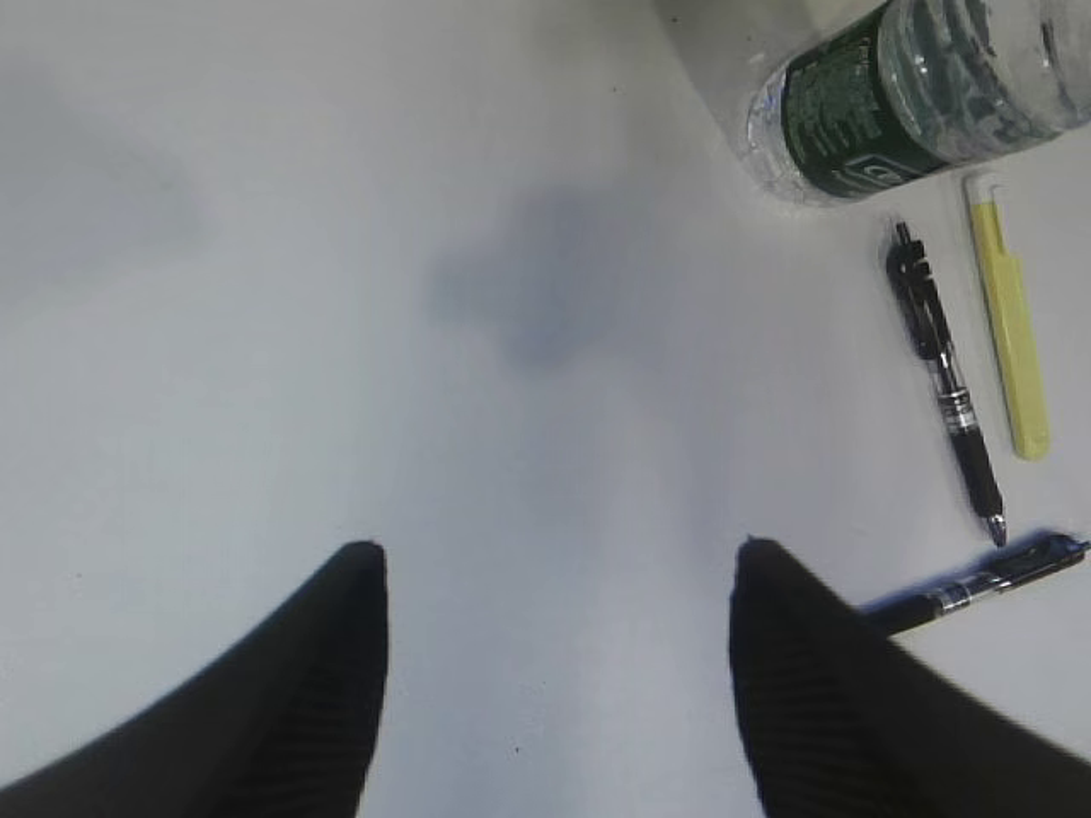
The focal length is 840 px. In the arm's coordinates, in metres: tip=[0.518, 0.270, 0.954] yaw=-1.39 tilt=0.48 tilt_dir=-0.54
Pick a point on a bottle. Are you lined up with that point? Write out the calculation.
Bottle: at (929, 86)
Where the gripper would land: (388, 466)
Offset right in the picture ~ 0.138 m
Offset up in the picture ~ 0.115 m
Picture right, in the arm's axes = (cos(yaw), sin(yaw)) = (cos(-1.39), sin(-1.39)) = (0.180, -0.984)
Picture up, in the arm's axes = (-sin(yaw), cos(yaw)) = (0.984, 0.180)
Move = offset right * picture right + offset up * picture up = 0.138 * (0.180, -0.984) + 0.115 * (0.984, 0.180) = (0.138, -0.115) m
Goal = tip + move = (0.518, 0.270) + (0.138, -0.115) = (0.656, 0.155) m
Length of the move = sqrt(0.138**2 + (-0.115)**2) = 0.180 m
Lined up (within 0.02 m)? 0.180 >= 0.02, so no
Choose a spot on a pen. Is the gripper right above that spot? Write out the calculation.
Pen: at (907, 264)
Where the gripper would land: (388, 466)
Offset right in the picture ~ 0.209 m
Offset up in the picture ~ 0.078 m
Picture right, in the arm's axes = (cos(yaw), sin(yaw)) = (cos(-1.39), sin(-1.39)) = (0.180, -0.984)
Picture up, in the arm's axes = (-sin(yaw), cos(yaw)) = (0.984, 0.180)
Move = offset right * picture right + offset up * picture up = 0.209 * (0.180, -0.984) + 0.078 * (0.984, 0.180) = (0.114, -0.192) m
Goal = tip + move = (0.518, 0.270) + (0.114, -0.192) = (0.632, 0.078) m
Length of the move = sqrt(0.114**2 + (-0.192)**2) = 0.223 m
Lined up (within 0.02 m)? 0.223 >= 0.02, so no
